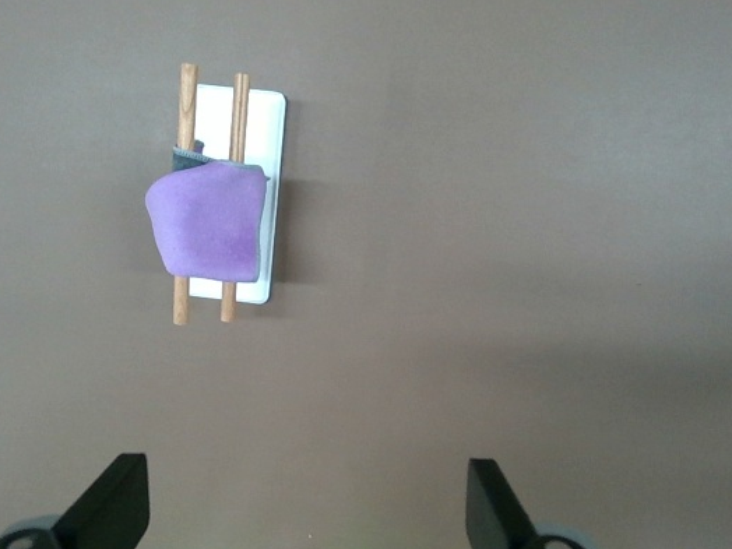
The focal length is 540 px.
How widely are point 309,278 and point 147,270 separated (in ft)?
0.641

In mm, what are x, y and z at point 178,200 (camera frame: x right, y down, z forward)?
(-170, -67, 484)

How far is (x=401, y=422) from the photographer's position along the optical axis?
663mm

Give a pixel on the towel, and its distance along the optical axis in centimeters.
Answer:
(207, 222), 49.7 centimeters

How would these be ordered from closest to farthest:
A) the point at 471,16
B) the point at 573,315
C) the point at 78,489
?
the point at 471,16 < the point at 573,315 < the point at 78,489

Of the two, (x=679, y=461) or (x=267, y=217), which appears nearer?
(x=267, y=217)

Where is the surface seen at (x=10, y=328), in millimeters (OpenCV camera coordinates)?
(-443, 68, 650)

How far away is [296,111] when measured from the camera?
23.85 inches

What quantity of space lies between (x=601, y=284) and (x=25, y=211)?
26.86 inches

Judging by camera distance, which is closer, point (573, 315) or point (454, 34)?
point (454, 34)

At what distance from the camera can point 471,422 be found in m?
0.661

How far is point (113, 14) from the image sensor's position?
0.591m

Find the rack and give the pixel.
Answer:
(268, 140)

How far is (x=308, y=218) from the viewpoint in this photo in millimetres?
625

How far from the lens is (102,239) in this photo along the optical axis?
0.632 m

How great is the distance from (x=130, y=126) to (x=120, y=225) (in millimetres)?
115

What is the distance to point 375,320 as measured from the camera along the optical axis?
0.643m

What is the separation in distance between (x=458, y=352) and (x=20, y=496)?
0.603 metres

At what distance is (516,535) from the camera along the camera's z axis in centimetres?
11.5
